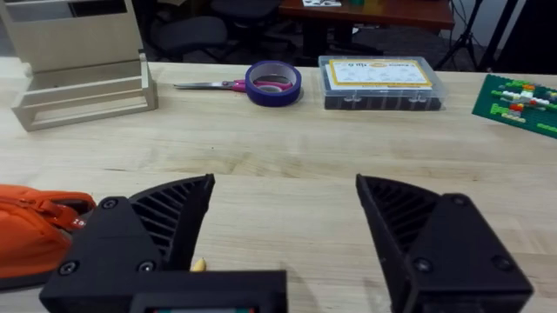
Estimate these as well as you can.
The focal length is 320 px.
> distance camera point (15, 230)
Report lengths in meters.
Approx. 0.257 m
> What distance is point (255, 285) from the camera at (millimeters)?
Approx. 95 mm
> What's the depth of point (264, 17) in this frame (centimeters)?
Approx. 228.7 cm
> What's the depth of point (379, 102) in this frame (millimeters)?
Approx. 507 mm
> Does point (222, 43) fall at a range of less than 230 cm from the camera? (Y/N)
Y
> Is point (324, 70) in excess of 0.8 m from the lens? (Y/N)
N
